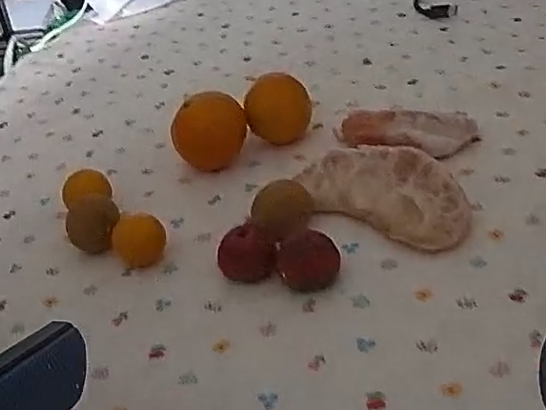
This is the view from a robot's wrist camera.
Explaining to a person looking back at the camera: is the small red fruit at (243,259) on their right or left relative to the small yellow fruit at (85,181)?
left
Suppose the small red fruit at (243,259) gets towed away from the small yellow fruit at (85,181). Which side of the small red fruit at (243,259) is at the front, left or right?
right
